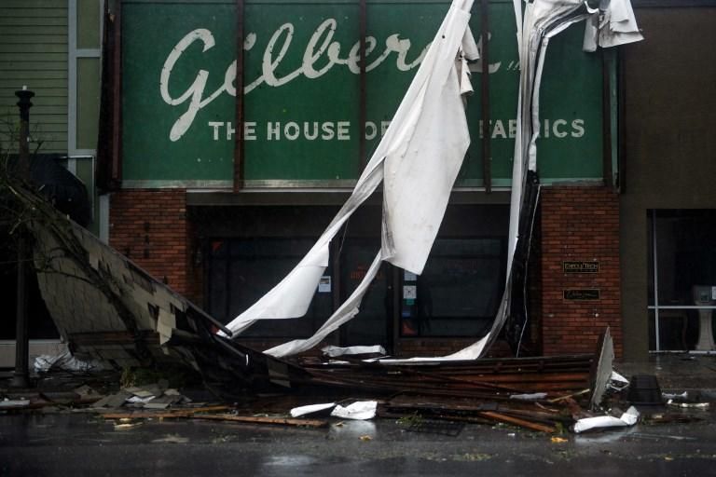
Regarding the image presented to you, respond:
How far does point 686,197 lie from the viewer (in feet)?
49.4

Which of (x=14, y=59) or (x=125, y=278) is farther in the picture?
(x=14, y=59)

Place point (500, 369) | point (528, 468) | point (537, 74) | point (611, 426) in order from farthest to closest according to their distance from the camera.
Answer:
point (537, 74), point (500, 369), point (611, 426), point (528, 468)

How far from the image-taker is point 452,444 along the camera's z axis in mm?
9125

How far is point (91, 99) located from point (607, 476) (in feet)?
36.6

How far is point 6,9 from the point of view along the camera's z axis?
15.3 meters

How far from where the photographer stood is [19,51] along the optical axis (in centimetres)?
1527

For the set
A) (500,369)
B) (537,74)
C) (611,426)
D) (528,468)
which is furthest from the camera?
(537,74)

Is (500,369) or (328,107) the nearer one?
(500,369)

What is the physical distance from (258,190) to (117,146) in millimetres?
2503

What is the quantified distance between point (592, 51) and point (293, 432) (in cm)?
870

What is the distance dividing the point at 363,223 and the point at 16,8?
23.4 feet

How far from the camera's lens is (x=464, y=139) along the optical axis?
547 inches

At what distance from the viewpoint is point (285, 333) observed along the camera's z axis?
15875mm

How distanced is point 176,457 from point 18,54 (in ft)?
31.4

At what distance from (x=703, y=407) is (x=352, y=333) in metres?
6.64

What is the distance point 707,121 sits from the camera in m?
15.0

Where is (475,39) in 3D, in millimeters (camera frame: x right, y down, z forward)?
(1987, -3380, 14898)

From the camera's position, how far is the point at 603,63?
14.9 metres

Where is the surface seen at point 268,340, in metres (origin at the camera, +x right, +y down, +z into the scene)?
(-1.62, 1.84, 15.80)

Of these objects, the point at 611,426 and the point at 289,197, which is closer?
the point at 611,426

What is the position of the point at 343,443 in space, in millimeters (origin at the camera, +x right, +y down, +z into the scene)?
(-152, 2160, 9219)

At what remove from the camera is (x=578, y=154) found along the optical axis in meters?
15.0
